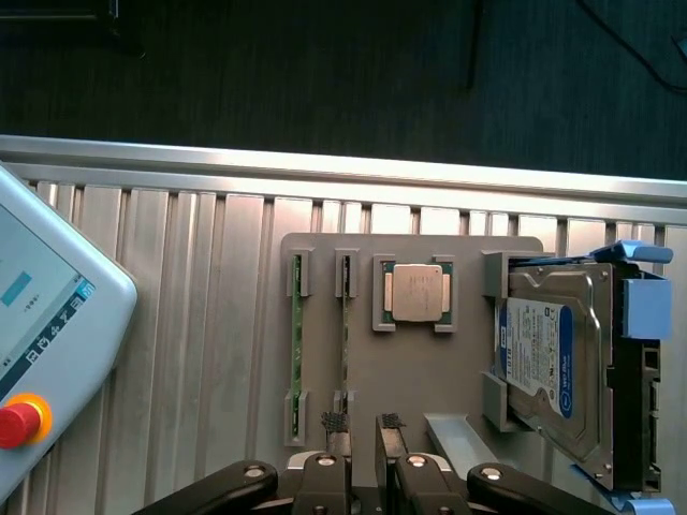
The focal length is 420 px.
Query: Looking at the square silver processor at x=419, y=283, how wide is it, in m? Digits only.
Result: 0.037
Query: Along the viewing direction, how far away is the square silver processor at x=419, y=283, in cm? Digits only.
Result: 32.0
